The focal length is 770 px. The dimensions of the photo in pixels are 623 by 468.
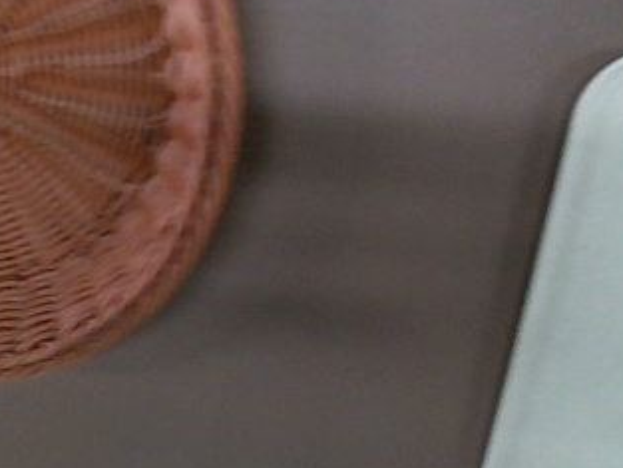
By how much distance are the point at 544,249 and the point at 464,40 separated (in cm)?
10.8

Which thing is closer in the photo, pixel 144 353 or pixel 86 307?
pixel 86 307

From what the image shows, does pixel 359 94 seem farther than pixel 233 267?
No

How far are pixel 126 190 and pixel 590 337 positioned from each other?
24.4cm

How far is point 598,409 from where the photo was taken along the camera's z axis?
1.360ft

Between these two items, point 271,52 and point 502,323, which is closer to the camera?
point 271,52

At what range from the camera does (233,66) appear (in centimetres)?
31.1

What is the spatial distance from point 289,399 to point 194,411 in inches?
2.14

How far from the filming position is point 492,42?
36.1 centimetres

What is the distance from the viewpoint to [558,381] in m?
0.410

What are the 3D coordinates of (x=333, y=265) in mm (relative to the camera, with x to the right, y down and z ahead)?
(10, 17, 396)

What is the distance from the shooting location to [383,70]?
0.366m

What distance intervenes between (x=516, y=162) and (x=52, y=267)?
23.4 centimetres

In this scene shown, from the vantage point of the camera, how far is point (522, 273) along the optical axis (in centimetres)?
39.5

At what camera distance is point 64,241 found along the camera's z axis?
0.382 m

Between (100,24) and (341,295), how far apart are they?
177mm

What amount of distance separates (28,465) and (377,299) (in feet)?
0.754

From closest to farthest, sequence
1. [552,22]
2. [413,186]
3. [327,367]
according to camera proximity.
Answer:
[552,22] → [413,186] → [327,367]

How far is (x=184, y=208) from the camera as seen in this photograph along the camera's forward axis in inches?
13.04

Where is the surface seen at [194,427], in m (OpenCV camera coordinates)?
(-0.067, 0.109, 0.429)

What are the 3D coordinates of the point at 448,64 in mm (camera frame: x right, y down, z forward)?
(62, -77, 364)

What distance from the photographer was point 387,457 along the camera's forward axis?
0.430 metres

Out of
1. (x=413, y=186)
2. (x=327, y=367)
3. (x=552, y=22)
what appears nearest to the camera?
(x=552, y=22)
